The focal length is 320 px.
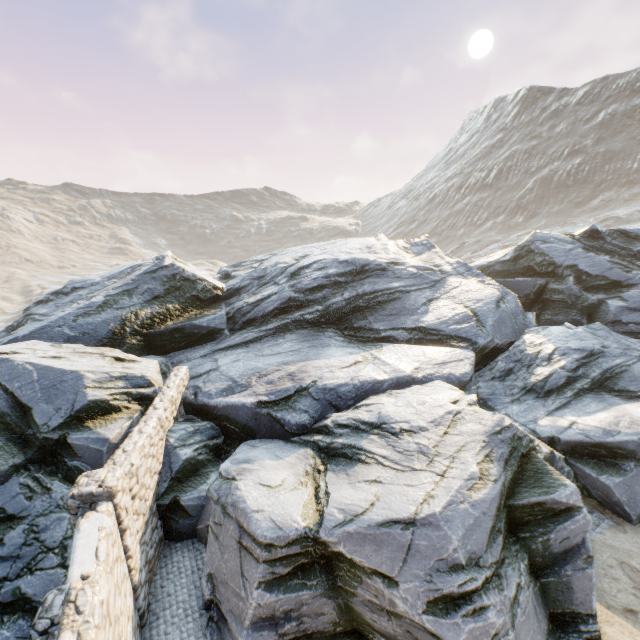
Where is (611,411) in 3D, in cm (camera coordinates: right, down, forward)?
(855, 269, 939)

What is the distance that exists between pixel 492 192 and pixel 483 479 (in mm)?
91332

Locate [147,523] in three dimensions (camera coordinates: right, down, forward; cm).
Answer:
(-381, 449, 707)

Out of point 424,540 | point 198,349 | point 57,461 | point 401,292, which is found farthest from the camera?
point 401,292

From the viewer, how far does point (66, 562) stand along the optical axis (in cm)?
648

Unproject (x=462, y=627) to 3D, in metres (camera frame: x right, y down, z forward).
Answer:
(1.90, 4.11, 4.27)

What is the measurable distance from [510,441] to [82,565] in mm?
7343

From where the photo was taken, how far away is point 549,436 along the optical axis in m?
9.20

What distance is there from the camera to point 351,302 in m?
14.4

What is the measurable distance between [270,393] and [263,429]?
1.05m

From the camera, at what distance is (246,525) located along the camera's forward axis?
5898 millimetres

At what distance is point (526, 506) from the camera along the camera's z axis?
5.68 meters

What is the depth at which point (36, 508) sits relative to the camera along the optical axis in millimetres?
6938

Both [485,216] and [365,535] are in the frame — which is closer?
[365,535]

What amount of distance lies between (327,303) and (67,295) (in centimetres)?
1257

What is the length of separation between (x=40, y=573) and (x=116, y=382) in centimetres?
430

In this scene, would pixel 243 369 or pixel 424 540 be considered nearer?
pixel 424 540

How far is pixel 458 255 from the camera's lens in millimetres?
65688

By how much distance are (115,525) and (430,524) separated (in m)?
5.21

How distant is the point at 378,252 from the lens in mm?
17453

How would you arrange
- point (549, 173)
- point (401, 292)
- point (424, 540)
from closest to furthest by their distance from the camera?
point (424, 540) < point (401, 292) < point (549, 173)

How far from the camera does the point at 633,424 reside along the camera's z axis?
8680mm

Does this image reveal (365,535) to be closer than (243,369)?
Yes
